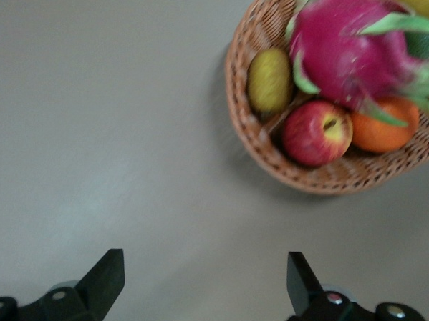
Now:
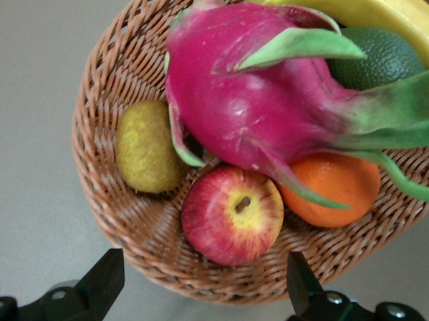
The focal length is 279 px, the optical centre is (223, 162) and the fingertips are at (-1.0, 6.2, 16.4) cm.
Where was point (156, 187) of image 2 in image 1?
[273, 107]
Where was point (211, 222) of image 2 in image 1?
[312, 131]
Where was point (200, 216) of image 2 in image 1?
[305, 127]
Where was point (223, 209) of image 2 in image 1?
[320, 124]
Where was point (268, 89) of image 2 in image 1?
[372, 49]
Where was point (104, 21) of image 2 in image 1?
out of view
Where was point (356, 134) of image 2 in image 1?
[417, 84]
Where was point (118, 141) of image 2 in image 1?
[254, 72]
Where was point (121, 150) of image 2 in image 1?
[257, 78]
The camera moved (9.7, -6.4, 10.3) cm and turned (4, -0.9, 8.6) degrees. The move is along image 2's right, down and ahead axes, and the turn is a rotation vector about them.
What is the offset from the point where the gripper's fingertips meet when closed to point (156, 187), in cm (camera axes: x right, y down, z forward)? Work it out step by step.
Same point in image 1: (273, 107)
Lens distortion: small
Corrected for the turn = (273, 107) rotated by (-4, 0.9, -8.6) degrees = (270, 120)
Parallax in x = 270 − 156 = 114 px
Pixels from centre = 270 − 223 = 47 px
Depth = (focal length × move right − pixels from centre × move ahead) / parallax = (279 × 9.7 − 47 × 10.3) / 114 = (2706.3 − 484.1) / 114 = 2222.2 / 114 = 19.5 cm
Right of the camera = (x − centre x) × depth / focal length = (156 − 223) × 19.5 / 279 = -4.7 cm
Down from the camera = (y − centre y) × depth / focal length = (187 − 162) × 19.5 / 279 = 1.7 cm
Offset = (right, down, depth) − fingertips = (-4.7, 1.7, 19.5) − (-1.0, 6.2, 16.4) = (-3.7, -4.5, 3.1) cm
Between the fingers? no
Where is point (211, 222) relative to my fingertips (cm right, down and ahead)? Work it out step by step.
Same point in image 1: (312, 131)
Lens distortion: small
Corrected for the turn = (312, 131) rotated by (-4, 0.9, -8.6) degrees = (312, 137)
Parallax in x = 312 − 211 = 101 px
Pixels from centre = 312 − 223 = 89 px
Depth = (focal length × move right − pixels from centre × move ahead) / parallax = (279 × 9.7 − 89 × 10.3) / 101 = (2706.3 − 916.7) / 101 = 1789.6 / 101 = 17.7 cm
Right of the camera = (x − centre x) × depth / focal length = (211 − 223) × 17.7 / 279 = -0.8 cm
Down from the camera = (y − centre y) × depth / focal length = (222 − 162) × 17.7 / 279 = 3.8 cm
Offset = (right, down, depth) − fingertips = (-0.8, 3.8, 17.7) − (-1.0, 6.2, 16.4) = (0.2, -2.4, 1.3) cm
Between the fingers? no
